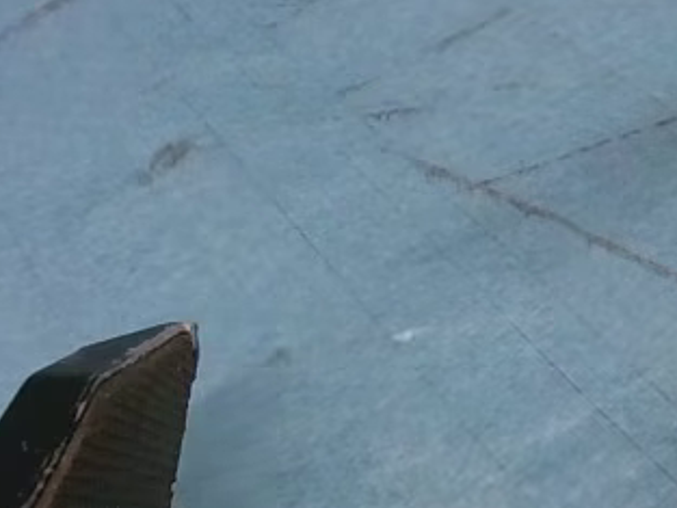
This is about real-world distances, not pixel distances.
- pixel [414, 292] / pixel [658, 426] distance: 0.04 metres.
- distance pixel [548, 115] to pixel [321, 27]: 0.06 metres.
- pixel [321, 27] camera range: 0.19 metres.
